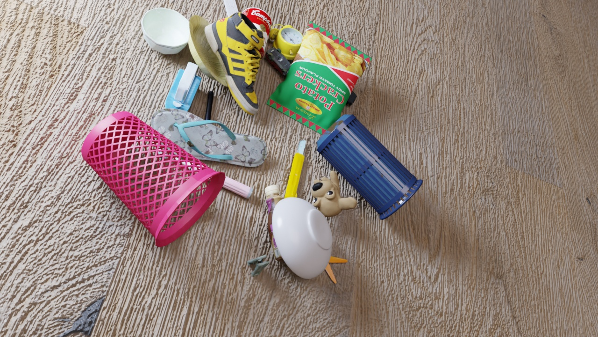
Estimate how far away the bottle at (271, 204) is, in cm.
94.6
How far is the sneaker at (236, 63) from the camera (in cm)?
102.8
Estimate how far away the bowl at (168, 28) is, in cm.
103.6
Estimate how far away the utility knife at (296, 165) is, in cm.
104.4
